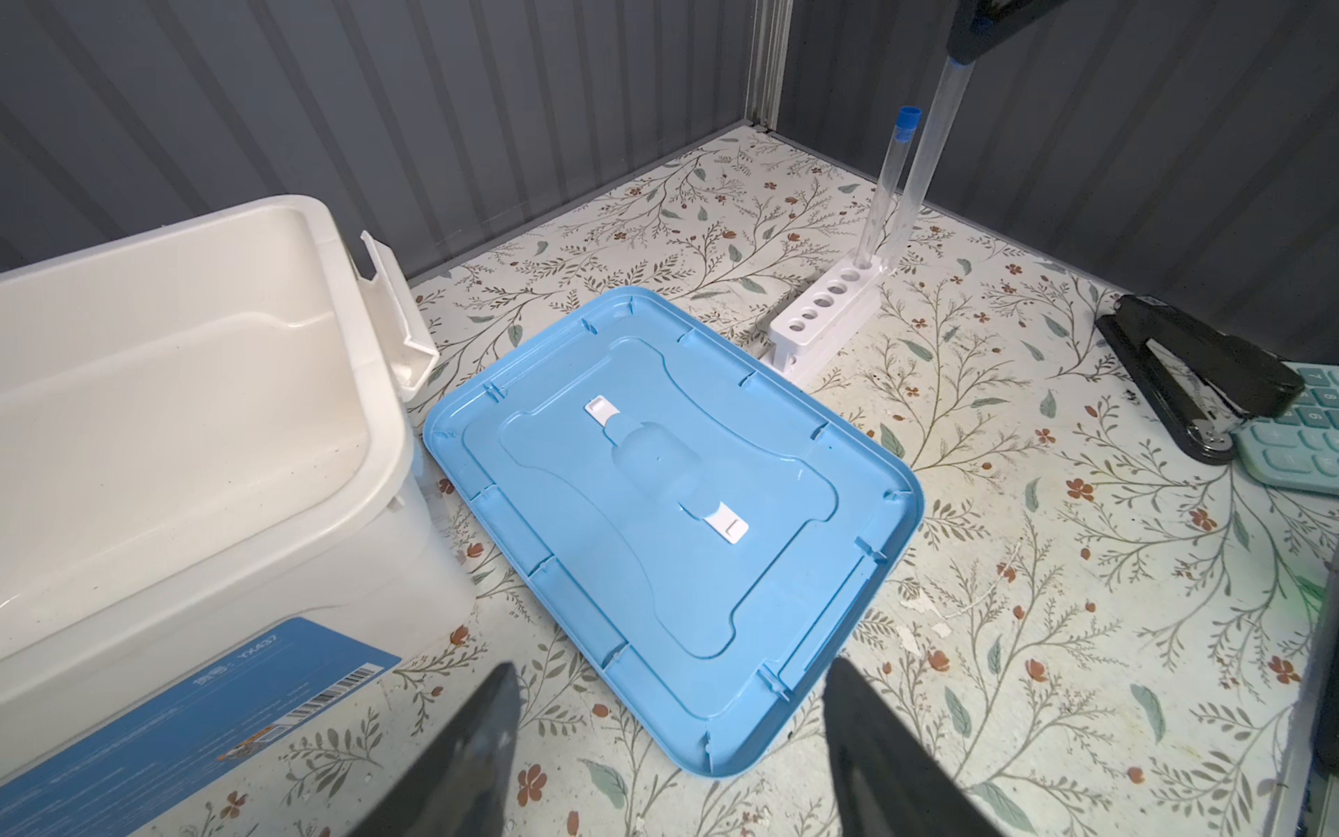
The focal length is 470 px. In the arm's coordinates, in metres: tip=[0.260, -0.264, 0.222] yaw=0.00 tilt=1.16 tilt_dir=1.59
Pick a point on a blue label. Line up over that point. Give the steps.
Blue label: pixel (118, 777)
Spot straight below the gripper: (679, 781)
Offset right in the picture ≈ -0.236 m
Offset up in the picture ≈ -0.001 m
Picture right, in the arm's axes = (cos(yaw), sin(yaw)) = (cos(0.00), sin(0.00)) = (1.000, 0.000)
Picture up, in the arm's axes = (-sin(yaw), cos(yaw)) = (0.000, 1.000)
Move = offset right × picture right + offset up × picture up = -0.236 × (1.000, 0.000) + (-0.001) × (0.000, 1.000) = (-0.236, -0.001) m
New position = tip + move = (0.260, -0.264) + (-0.236, -0.001) = (0.024, -0.265) m
Distance to move = √((-0.236)² + (-0.001)²) = 0.236 m
Already lined up (within 0.02 m)? 0.236 ≥ 0.02, so no
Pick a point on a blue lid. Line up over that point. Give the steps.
Blue lid: pixel (704, 521)
Spot straight below the gripper: (679, 781)
Offset right in the picture ≈ 0.020 m
Offset up in the picture ≈ 0.141 m
Picture right, in the arm's axes = (cos(yaw), sin(yaw)) = (cos(0.00), sin(0.00)) = (1.000, 0.000)
Picture up, in the arm's axes = (-sin(yaw), cos(yaw)) = (0.000, 1.000)
Move = offset right × picture right + offset up × picture up = 0.020 × (1.000, 0.000) + 0.141 × (0.000, 1.000) = (0.020, 0.141) m
New position = tip + move = (0.260, -0.264) + (0.020, 0.141) = (0.280, -0.123) m
Distance to move = √(0.020² + 0.141²) = 0.142 m
Already lined up (within 0.02 m)? 0.142 ≥ 0.02, so no
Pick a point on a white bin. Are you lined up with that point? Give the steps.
White bin: pixel (211, 501)
Spot straight below the gripper: (679, 781)
Offset right in the picture ≈ -0.344 m
Offset up in the picture ≈ 0.160 m
Picture right, in the arm's axes = (cos(yaw), sin(yaw)) = (cos(0.00), sin(0.00)) = (1.000, 0.000)
Picture up, in the arm's axes = (-sin(yaw), cos(yaw)) = (0.000, 1.000)
Move = offset right × picture right + offset up × picture up = -0.344 × (1.000, 0.000) + 0.160 × (0.000, 1.000) = (-0.344, 0.160) m
New position = tip + move = (0.260, -0.264) + (-0.344, 0.160) = (-0.084, -0.104) m
Distance to move = √((-0.344)² + 0.160²) = 0.379 m
Lined up (within 0.02 m)? 0.379 ≥ 0.02, so no
